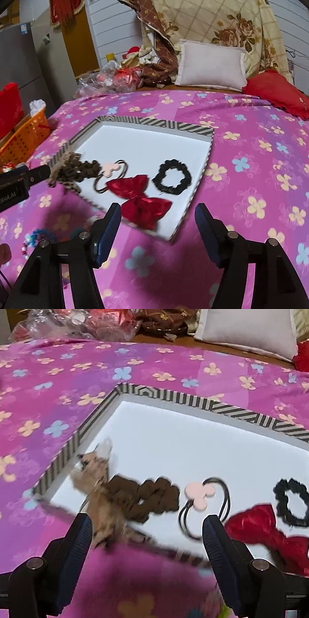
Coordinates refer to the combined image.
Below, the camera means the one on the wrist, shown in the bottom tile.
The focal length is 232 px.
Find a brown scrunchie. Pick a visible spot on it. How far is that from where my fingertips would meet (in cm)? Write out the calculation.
Where the fingertips would meet: at (145, 524), depth ~ 13.1 cm
Brown scrunchie: at (146, 496), depth ~ 23.5 cm
Ahead = object depth - fingertip depth = 23.5 - 13.1 = 10.4 cm
Right of the fingertips ~ 0.0 cm
Down from the fingertips ~ -0.2 cm
Straight-line distance = sqrt(ahead**2 + right**2 + down**2) = sqrt(10.4**2 + 0.0**2 + (-0.2)**2) = 10.4 cm
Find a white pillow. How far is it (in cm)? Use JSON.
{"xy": [246, 316], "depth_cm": 65.9}
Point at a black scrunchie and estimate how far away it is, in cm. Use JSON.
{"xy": [296, 502], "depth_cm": 24.5}
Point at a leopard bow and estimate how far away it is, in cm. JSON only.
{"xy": [95, 470], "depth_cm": 23.6}
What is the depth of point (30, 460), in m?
0.282
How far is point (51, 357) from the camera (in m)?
0.537
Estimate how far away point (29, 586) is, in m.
0.062
